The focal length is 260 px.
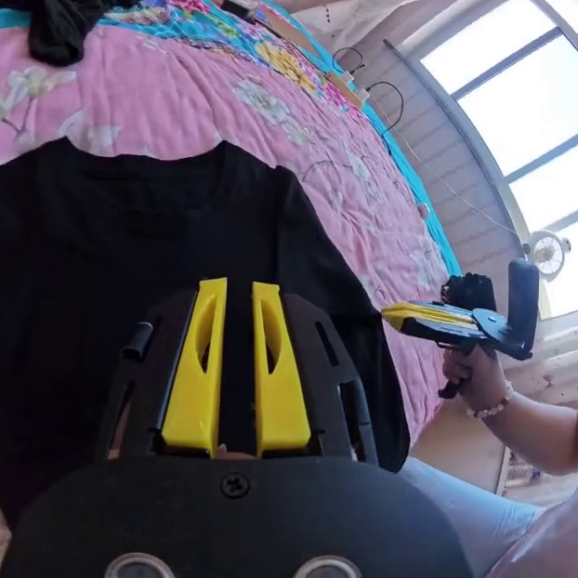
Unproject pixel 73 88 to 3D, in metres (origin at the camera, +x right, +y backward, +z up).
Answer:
(-0.224, -0.167, 0.222)

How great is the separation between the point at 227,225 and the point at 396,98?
1.783m

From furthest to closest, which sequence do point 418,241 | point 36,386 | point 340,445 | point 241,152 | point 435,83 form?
point 435,83
point 418,241
point 241,152
point 36,386
point 340,445

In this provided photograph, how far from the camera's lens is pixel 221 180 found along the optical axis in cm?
26.6

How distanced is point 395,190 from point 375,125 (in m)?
0.384

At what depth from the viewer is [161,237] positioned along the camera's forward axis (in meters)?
0.207

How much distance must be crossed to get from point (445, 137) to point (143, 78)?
166.6cm

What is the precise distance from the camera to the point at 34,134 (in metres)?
0.137

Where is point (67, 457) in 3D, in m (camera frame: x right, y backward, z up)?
(-0.139, -0.109, -0.115)

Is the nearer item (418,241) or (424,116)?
(418,241)

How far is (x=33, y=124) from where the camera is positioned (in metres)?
0.136

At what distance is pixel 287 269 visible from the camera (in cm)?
29.6

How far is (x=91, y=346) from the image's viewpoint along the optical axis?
0.475 feet

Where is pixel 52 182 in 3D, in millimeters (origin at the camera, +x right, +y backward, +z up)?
(-185, -141, 86)

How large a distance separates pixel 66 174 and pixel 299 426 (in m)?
0.243

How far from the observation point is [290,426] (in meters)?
0.065

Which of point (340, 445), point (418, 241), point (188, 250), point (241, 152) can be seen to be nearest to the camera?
point (340, 445)

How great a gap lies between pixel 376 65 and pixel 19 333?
2.128m

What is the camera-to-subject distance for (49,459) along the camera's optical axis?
100mm

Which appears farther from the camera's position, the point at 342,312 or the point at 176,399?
the point at 342,312

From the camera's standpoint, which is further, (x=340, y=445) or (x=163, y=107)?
(x=163, y=107)

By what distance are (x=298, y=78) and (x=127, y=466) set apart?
2.730 feet

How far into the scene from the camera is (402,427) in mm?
354
